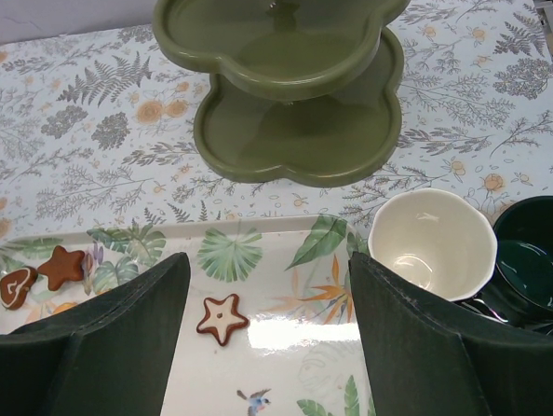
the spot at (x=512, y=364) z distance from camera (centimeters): 5
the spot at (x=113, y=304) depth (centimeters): 9
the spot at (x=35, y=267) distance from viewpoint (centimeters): 43
